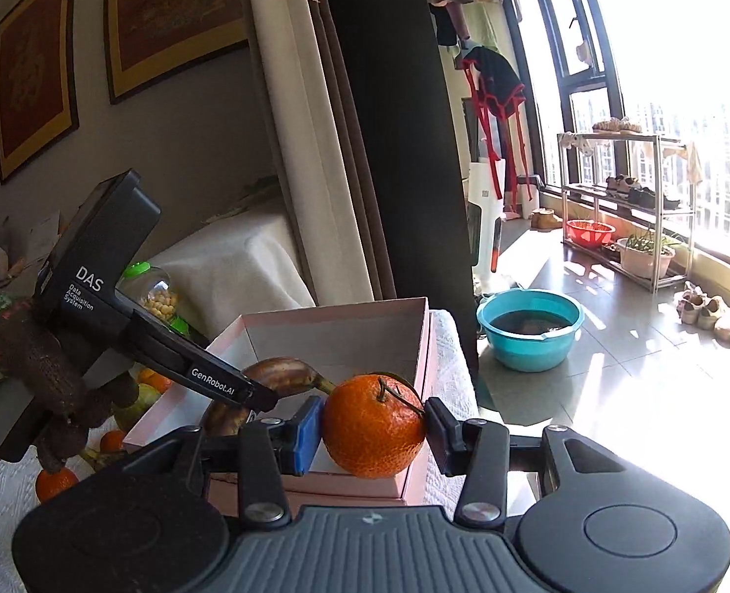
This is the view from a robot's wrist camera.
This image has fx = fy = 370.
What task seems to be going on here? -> Fruit seems to be getting moved into or out of the open box using two grippers.
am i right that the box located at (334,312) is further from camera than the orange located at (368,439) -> Yes.
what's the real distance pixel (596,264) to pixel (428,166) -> ~1.502 metres
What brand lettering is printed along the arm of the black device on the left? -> The arm is marked with "GenRobot.AI" in white letters.
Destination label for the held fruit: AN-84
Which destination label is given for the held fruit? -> The destination label for the held fruit is AN-84.
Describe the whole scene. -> Black gripper jaws hold a piece of fruit in front of an open box on a cloth-covered surface, with another black device reaching in from the left. Behind them are a curtain, framed pictures on the wall and a bright tiled area by large windows. That area has a blue basin on the floor and a metal rack with shoes and a potted plant.
